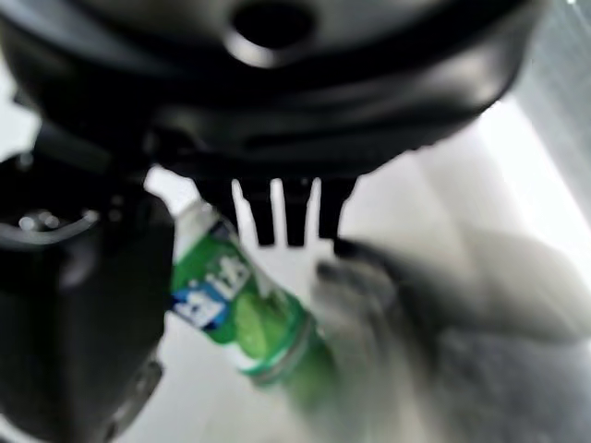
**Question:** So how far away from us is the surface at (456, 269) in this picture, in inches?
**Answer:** 7.7 in

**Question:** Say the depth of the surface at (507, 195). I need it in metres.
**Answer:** 0.197 m

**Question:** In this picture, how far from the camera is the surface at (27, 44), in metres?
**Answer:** 0.048 m

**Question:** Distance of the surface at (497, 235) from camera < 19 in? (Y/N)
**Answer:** Y

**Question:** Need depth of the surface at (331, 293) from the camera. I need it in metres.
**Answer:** 0.210 m

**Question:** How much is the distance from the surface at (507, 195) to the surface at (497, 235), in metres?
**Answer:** 0.030 m

